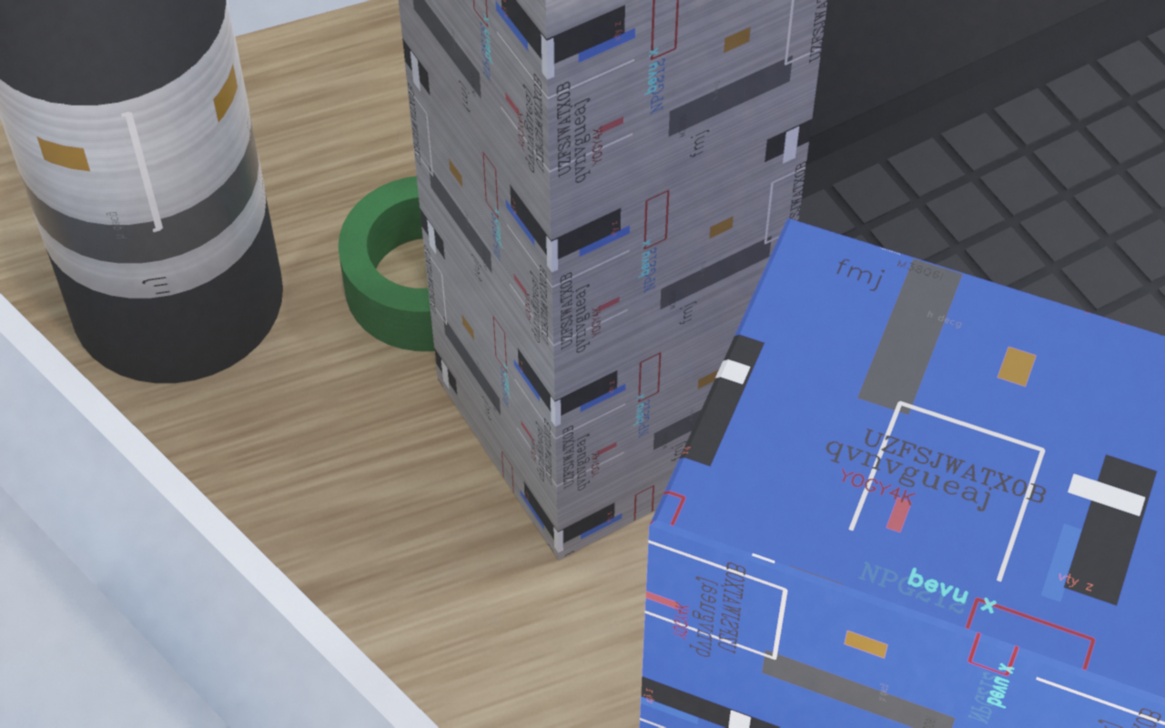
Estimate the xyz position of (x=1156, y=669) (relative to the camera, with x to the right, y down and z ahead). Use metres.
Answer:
(0.079, 0.042, 0.293)

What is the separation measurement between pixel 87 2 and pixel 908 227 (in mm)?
244

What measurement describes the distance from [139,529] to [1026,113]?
0.30 meters

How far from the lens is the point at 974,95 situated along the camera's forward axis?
627 mm

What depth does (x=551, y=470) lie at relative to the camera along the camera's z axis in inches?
20.44

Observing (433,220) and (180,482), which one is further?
(433,220)

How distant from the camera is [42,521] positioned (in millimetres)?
547

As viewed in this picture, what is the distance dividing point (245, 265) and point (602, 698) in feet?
0.49

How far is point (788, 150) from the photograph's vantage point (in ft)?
1.52

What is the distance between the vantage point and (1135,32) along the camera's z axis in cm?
64.1

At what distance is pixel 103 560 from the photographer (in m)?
0.52

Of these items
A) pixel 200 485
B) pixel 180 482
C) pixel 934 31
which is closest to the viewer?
pixel 180 482

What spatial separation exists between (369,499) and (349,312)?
0.202 ft

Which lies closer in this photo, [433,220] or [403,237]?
[433,220]

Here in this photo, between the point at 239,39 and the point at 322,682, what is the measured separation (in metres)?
0.29

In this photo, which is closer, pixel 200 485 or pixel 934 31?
pixel 200 485

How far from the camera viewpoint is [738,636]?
12.72 inches

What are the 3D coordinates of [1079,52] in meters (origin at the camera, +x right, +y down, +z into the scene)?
(0.149, -0.094, 0.636)

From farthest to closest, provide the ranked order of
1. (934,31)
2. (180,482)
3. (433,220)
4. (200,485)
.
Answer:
(934,31) → (200,485) → (433,220) → (180,482)

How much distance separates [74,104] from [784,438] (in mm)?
239

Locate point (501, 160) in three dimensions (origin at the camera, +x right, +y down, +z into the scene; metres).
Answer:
(-0.017, -0.043, 0.446)

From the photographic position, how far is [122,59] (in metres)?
0.48

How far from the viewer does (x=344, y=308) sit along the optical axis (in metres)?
0.60
